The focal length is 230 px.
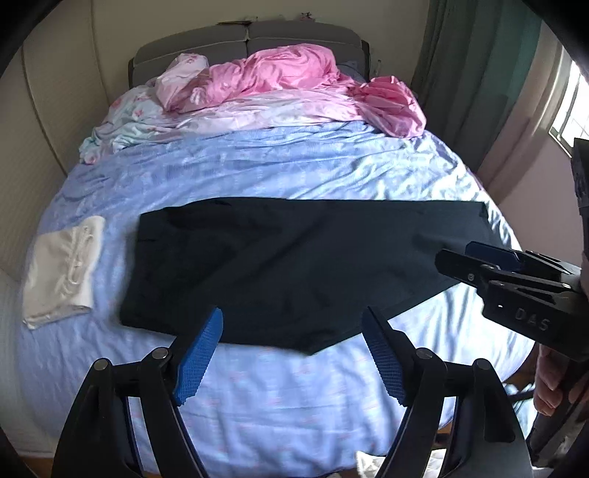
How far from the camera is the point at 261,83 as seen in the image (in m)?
0.643

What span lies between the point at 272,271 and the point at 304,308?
0.083 m

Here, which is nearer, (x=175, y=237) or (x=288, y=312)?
(x=288, y=312)

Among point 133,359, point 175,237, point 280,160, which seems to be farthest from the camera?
point 280,160

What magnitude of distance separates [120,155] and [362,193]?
0.803 metres

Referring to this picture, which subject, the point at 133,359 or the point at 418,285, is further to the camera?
the point at 418,285

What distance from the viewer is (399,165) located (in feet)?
1.961

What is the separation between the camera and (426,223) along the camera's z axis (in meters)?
0.482

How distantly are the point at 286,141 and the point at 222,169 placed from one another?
0.204 m

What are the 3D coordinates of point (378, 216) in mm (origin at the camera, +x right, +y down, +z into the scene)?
(194, -75, 476)

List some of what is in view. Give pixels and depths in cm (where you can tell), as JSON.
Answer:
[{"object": "grey headboard", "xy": [250, 40]}, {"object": "black pants", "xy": [295, 265], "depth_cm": 39.6}, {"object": "blue sheet", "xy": [280, 177], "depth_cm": 51.4}, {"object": "folded white garment", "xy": [63, 265]}]

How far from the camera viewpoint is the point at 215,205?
42.2cm

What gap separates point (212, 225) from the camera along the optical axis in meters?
0.409

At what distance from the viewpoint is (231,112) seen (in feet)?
1.957

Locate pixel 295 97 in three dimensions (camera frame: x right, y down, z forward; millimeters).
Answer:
(13, -508, 633)

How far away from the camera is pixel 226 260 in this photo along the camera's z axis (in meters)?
0.384

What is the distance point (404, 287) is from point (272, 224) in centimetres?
28.3

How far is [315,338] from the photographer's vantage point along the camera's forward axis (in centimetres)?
32.7
